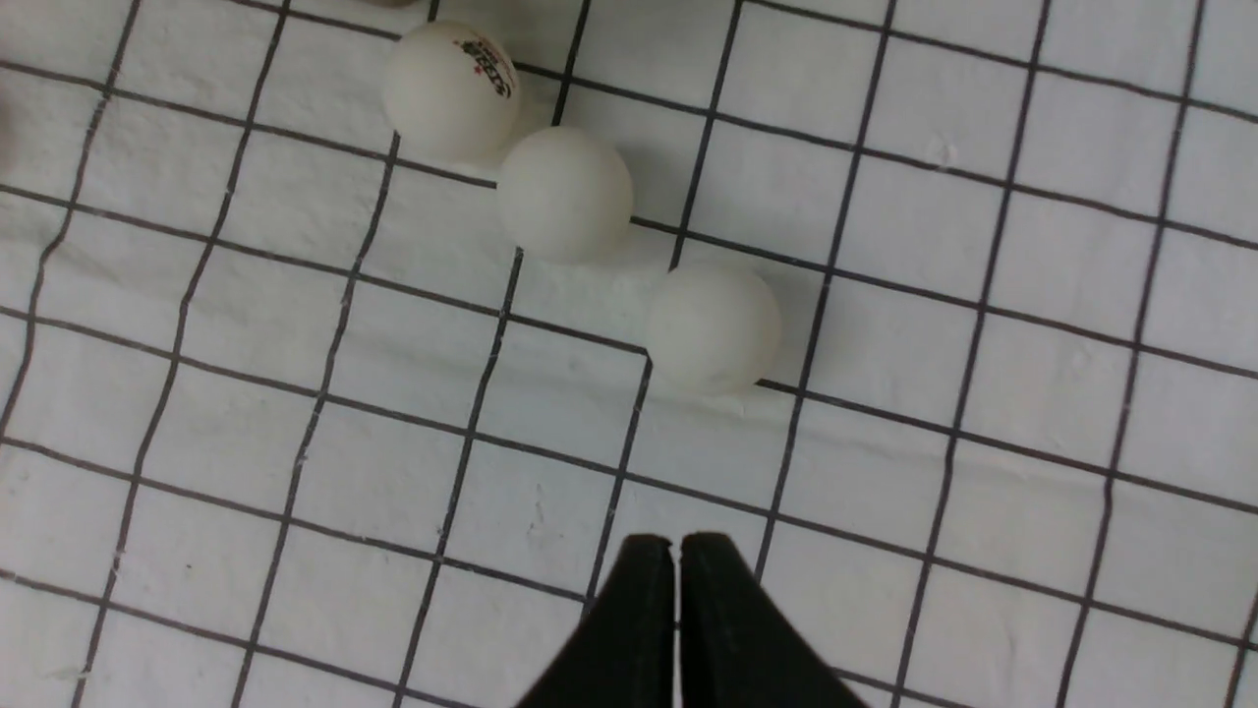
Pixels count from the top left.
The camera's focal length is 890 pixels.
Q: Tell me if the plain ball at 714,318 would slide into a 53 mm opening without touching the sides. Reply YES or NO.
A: YES
